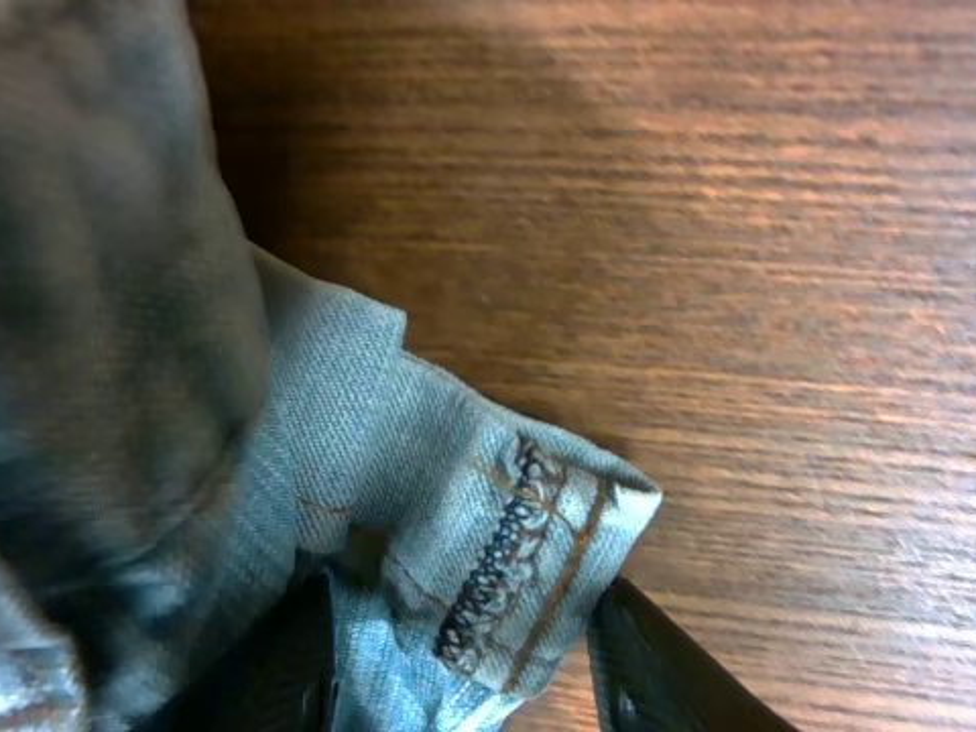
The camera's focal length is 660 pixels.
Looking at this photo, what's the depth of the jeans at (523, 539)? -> That's 3.6 inches.
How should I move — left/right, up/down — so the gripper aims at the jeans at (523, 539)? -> Adjust 0.3 inches to the right and 0.5 inches up.
